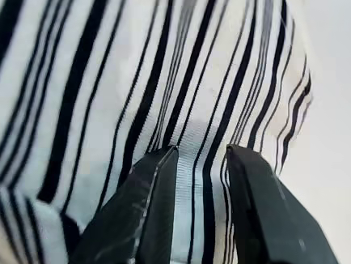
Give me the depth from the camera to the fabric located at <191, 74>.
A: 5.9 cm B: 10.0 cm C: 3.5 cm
B
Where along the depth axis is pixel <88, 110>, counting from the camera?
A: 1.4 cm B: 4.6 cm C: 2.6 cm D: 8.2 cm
D
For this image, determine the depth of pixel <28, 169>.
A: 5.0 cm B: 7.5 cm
B
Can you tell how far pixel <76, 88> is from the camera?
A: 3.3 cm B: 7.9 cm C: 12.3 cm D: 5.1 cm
B
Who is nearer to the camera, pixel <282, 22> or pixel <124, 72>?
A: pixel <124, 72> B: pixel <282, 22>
A
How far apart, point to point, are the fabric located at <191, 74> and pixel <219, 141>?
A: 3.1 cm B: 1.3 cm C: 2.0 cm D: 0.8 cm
A
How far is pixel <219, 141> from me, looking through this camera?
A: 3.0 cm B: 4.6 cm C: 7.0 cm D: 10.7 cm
D
